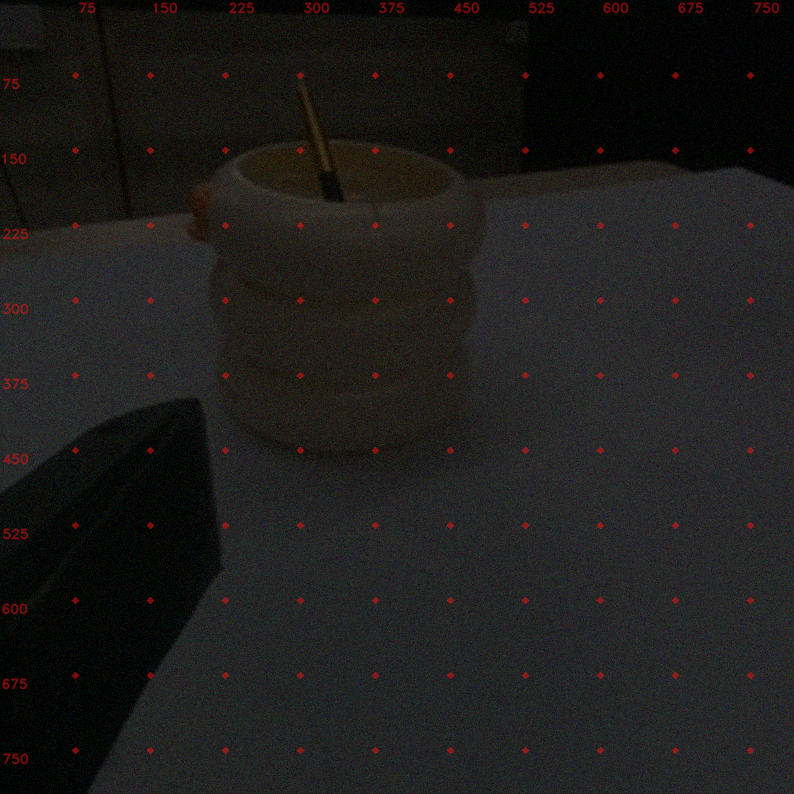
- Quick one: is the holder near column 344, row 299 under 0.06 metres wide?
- no
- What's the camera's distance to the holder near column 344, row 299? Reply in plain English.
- The camera's distance to the holder near column 344, row 299 comes out to 0.25 metres.
